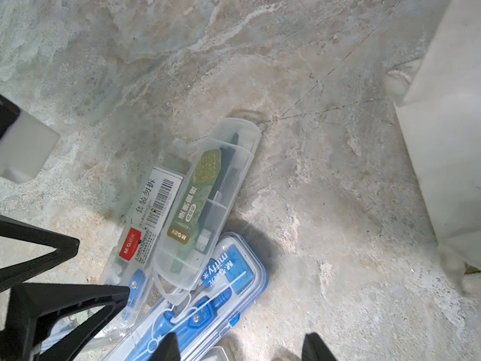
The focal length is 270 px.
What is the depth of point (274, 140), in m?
0.222
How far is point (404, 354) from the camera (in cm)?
17.3
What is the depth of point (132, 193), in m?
0.260
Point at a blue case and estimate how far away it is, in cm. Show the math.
Position in the image: (233, 277)
Endpoints: (153, 307), (202, 355)
Span in pixels = √((202 - 153)² + (355 - 307)²) = 69 px
Real span ≈ 5.3 cm
Depth = focal length · real span / span in pixels = 270 · 5.3 / 69 = 20.7 cm
